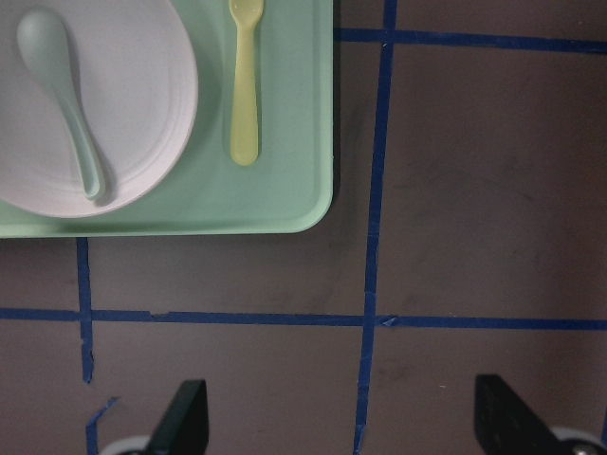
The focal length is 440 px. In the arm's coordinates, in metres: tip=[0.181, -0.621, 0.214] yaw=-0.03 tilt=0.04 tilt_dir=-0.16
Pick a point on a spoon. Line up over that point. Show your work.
Spoon: at (41, 30)
Spot straight below the gripper: (311, 269)
Error right in the picture ~ -0.194 m
Error up in the picture ~ 0.188 m
Picture right, in the arm's axes = (cos(yaw), sin(yaw)) = (cos(-0.03), sin(-0.03)) = (1.000, -0.030)
Picture up, in the arm's axes = (-sin(yaw), cos(yaw)) = (0.030, 1.000)
Move = error right * picture right + error up * picture up = -0.194 * (1.000, -0.030) + 0.188 * (0.030, 1.000) = (-0.188, 0.194) m
New position = tip + move = (0.181, -0.621) + (-0.188, 0.194) = (-0.007, -0.427) m
Distance to move = sqrt((-0.188)**2 + 0.194**2) = 0.270 m
Lined up before the move (within 0.02 m)? 0.270 >= 0.02, so no
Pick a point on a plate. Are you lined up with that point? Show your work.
Plate: at (134, 62)
Spot straight below the gripper: (311, 269)
Error right in the picture ~ -0.132 m
Error up in the picture ~ 0.168 m
Picture right, in the arm's axes = (cos(yaw), sin(yaw)) = (cos(-0.03), sin(-0.03)) = (1.000, -0.030)
Picture up, in the arm's axes = (-sin(yaw), cos(yaw)) = (0.030, 1.000)
Move = error right * picture right + error up * picture up = -0.132 * (1.000, -0.030) + 0.168 * (0.030, 1.000) = (-0.127, 0.172) m
New position = tip + move = (0.181, -0.621) + (-0.127, 0.172) = (0.054, -0.449) m
Distance to move = sqrt((-0.127)**2 + 0.172**2) = 0.214 m
Lined up (within 0.02 m)? 0.214 >= 0.02, so no
